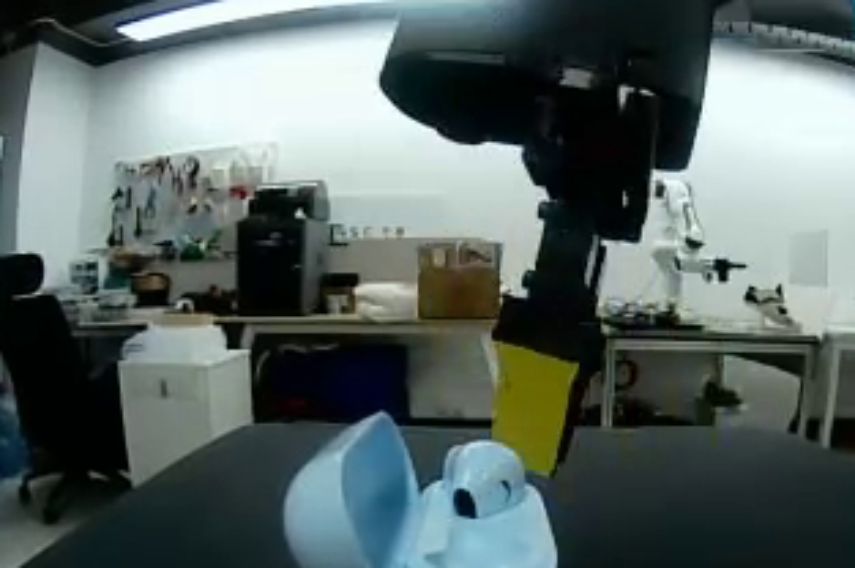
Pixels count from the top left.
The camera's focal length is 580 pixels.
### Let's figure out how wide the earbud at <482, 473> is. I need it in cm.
1.5 centimeters

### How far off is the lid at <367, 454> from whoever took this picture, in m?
0.102 meters

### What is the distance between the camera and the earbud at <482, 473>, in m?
0.104 meters

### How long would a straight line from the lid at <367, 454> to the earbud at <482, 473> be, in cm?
2.1 centimeters

